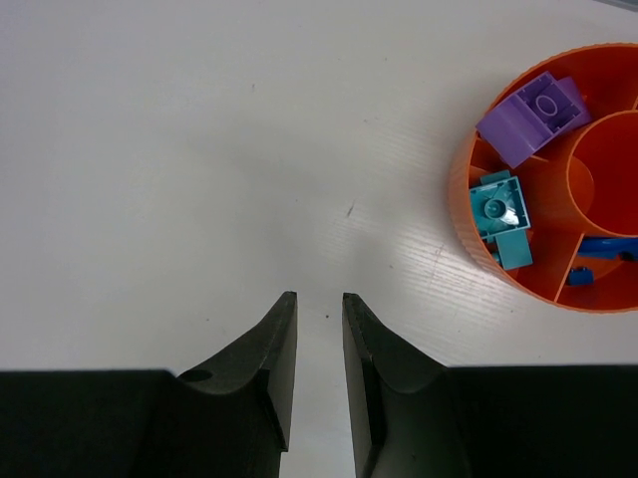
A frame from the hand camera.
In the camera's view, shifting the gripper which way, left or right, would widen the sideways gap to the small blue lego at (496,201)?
Left.
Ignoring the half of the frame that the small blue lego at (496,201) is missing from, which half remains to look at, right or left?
Right.
